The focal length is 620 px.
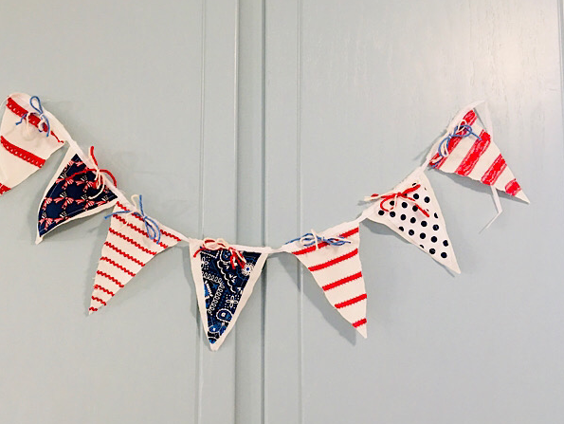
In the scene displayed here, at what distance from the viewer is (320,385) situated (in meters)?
1.05

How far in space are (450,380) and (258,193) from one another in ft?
1.50

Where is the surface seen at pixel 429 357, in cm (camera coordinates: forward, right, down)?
(107, 25, 25)

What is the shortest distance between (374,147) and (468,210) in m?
0.20

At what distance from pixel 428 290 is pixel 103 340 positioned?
559 millimetres

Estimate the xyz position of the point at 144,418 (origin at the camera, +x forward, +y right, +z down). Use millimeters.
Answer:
(1022, -228, 343)

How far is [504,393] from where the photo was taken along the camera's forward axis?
107 cm

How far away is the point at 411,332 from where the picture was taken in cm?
108

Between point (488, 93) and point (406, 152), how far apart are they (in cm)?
19

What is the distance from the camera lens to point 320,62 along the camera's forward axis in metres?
1.12

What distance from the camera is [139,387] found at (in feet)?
3.37

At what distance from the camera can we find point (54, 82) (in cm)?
107

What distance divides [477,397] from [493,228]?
11.4 inches

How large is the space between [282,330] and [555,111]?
2.05 ft

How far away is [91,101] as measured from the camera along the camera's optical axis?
1.08 meters

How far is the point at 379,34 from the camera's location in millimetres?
1129

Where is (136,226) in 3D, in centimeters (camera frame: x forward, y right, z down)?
(105, -25, 2)

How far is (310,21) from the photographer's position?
1.12m
